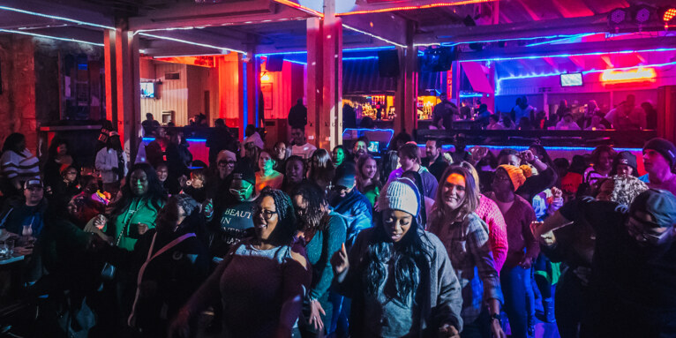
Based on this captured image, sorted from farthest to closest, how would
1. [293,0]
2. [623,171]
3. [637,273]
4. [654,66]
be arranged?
[654,66]
[293,0]
[623,171]
[637,273]

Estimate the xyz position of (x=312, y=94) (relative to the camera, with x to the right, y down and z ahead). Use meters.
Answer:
(-0.42, -1.24, 9.03)

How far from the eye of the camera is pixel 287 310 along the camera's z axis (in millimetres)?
2605

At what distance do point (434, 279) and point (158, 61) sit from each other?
20277 mm

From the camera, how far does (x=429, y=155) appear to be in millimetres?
7359

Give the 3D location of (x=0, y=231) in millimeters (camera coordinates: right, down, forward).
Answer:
(-2960, 549, 4727)

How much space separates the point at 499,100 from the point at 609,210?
19841mm

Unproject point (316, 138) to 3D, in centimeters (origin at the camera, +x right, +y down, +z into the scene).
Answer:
(-37, -52, 910)

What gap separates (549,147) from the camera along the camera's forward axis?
36.9 ft

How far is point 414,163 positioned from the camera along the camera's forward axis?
5.11 metres

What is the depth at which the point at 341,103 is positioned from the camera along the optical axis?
9.27 meters

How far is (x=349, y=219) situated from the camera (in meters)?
4.11

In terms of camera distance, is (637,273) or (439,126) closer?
(637,273)

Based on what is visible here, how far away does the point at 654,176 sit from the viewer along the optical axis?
174 inches

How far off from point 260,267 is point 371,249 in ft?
1.88

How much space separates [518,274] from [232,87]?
15.6m

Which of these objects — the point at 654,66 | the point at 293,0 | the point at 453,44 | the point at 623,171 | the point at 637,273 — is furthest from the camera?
the point at 654,66

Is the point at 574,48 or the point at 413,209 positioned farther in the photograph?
the point at 574,48

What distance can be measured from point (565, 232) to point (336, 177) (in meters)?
1.79

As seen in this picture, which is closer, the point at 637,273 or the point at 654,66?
the point at 637,273

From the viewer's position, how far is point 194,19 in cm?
1009

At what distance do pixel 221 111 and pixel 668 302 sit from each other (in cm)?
1702

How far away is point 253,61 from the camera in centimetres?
1485
